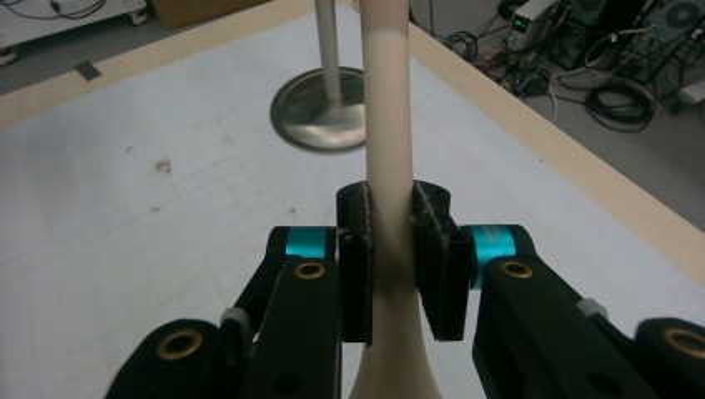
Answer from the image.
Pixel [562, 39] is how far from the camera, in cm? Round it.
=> 142
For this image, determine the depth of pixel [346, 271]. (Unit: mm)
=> 76
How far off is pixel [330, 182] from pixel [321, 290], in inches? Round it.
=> 12
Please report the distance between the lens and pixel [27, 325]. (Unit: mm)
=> 295
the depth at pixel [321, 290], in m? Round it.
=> 0.06
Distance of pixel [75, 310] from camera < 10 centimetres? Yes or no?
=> No.
